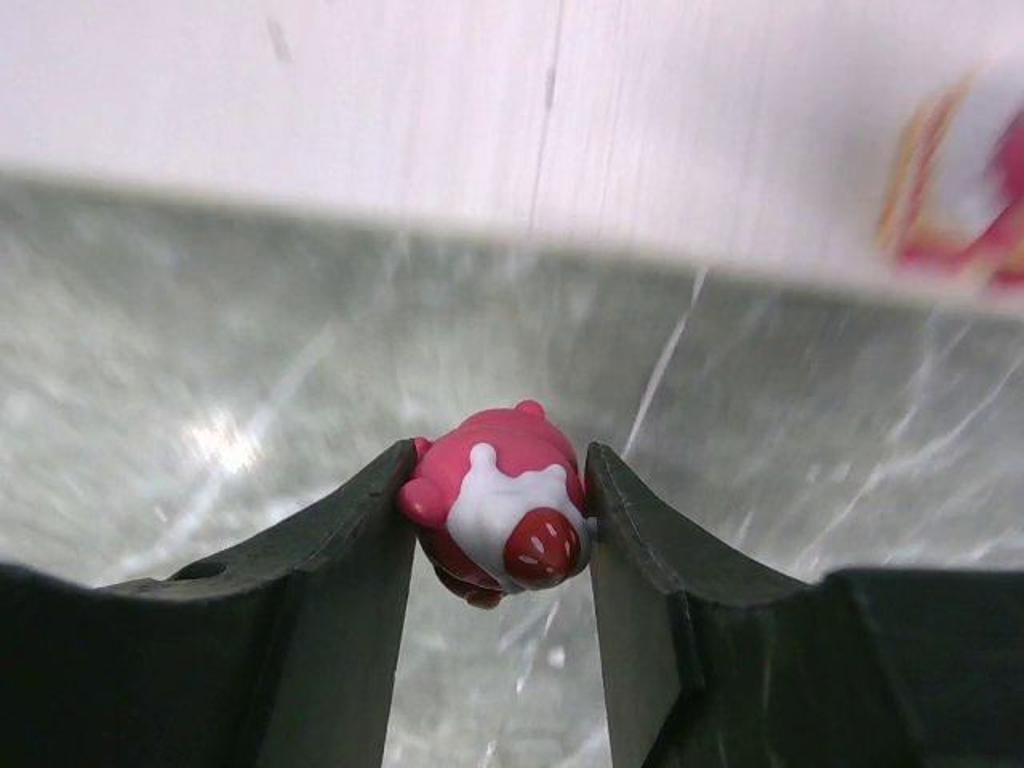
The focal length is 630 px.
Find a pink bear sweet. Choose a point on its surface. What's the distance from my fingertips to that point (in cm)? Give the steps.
Where the fingertips would meet: pixel (501, 458), depth ≈ 14.9 cm
Pink bear sweet: pixel (492, 496), depth ≈ 11.7 cm
Ahead = object depth − fingertip depth = 11.7 − 14.9 = -3.2 cm
Right of the fingertips ≈ -0.1 cm
Down from the fingertips ≈ 0.3 cm
Total distance = √(ahead² + right² + down²) = √((-3.2)² + (-0.1)² + 0.3²) = 3.2 cm
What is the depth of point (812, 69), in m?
0.167
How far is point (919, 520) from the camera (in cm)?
23.8
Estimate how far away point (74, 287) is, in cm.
24.0
